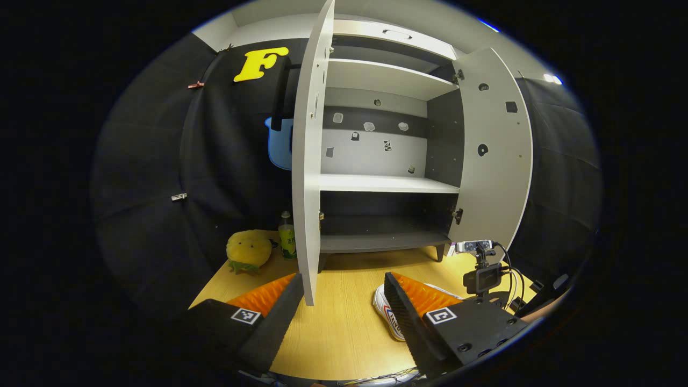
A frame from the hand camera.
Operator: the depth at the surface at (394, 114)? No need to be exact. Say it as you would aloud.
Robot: Twenty-six inches.
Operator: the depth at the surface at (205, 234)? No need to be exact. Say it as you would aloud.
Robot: Twenty-nine inches.
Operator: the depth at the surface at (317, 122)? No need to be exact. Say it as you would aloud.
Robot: Eleven inches.
